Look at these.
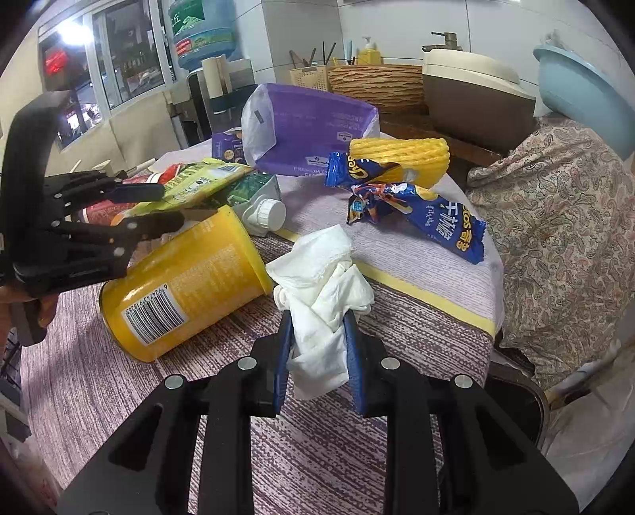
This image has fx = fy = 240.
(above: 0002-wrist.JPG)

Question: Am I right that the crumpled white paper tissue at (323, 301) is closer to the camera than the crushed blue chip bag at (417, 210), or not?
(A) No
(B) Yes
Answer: (B) Yes

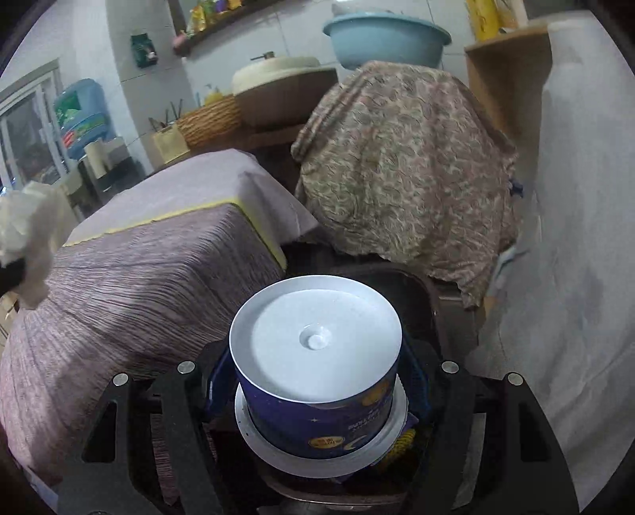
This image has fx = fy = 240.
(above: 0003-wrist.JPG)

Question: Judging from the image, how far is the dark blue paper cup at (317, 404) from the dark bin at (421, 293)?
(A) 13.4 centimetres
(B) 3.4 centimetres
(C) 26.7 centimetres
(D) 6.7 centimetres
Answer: (C) 26.7 centimetres

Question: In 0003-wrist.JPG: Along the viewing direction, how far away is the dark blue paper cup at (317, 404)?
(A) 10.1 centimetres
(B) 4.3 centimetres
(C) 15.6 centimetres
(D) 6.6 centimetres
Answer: (D) 6.6 centimetres

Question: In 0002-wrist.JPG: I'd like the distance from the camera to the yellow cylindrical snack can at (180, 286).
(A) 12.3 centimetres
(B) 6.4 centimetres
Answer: (A) 12.3 centimetres

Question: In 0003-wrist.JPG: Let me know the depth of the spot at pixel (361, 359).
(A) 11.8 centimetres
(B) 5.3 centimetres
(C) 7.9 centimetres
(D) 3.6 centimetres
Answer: (C) 7.9 centimetres

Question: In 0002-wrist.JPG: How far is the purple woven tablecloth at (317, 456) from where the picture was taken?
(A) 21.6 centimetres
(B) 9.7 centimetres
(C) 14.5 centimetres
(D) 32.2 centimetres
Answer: (B) 9.7 centimetres

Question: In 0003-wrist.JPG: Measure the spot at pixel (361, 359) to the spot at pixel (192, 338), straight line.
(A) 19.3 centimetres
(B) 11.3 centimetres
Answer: (B) 11.3 centimetres

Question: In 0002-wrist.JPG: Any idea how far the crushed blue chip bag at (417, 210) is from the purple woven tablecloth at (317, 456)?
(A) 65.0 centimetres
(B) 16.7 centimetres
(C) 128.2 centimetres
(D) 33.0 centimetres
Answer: (B) 16.7 centimetres

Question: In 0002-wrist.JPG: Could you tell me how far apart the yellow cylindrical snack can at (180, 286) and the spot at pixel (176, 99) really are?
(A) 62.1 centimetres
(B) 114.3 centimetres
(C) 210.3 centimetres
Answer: (B) 114.3 centimetres

